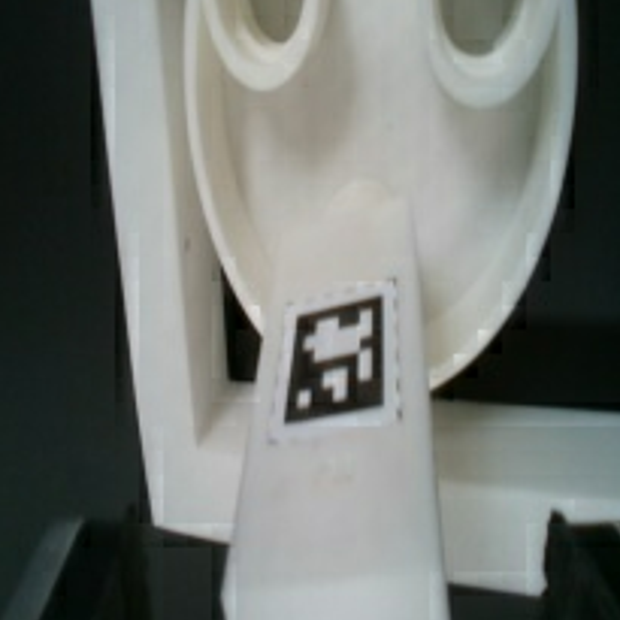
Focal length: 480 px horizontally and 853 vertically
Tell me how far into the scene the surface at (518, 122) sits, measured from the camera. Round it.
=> 14 centimetres
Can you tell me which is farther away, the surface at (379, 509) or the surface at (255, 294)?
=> the surface at (255, 294)
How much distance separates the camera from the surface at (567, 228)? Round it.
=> 15 centimetres
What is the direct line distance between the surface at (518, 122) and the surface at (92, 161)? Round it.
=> 15 centimetres
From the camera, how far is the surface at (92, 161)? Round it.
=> 18 centimetres
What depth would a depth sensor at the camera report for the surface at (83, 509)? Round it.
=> 21 centimetres
